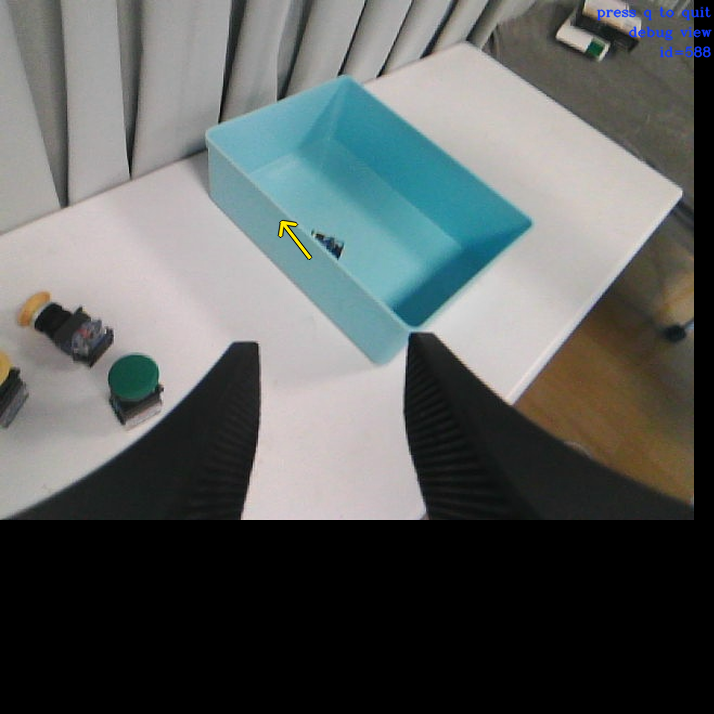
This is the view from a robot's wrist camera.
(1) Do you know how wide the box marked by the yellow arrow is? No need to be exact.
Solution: ~0.32 m
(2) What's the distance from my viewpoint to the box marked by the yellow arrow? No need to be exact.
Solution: ~0.55 m
